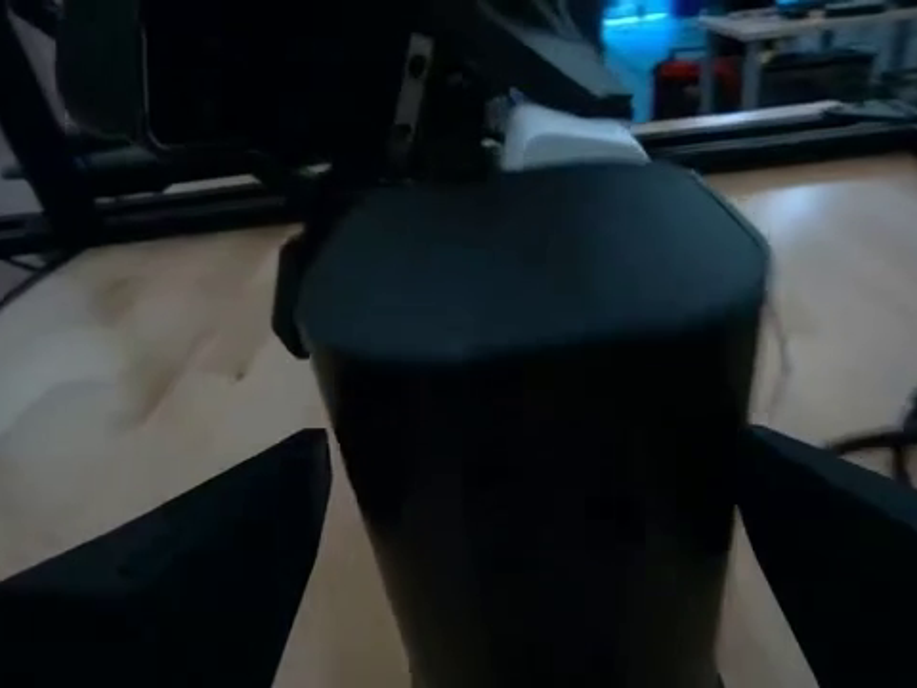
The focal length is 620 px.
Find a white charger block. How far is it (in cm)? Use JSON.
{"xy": [553, 136], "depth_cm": 12.1}
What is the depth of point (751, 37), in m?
2.213
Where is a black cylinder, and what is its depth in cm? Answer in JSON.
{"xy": [528, 314], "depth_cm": 7.3}
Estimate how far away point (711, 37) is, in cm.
251.9
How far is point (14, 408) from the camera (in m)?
0.347
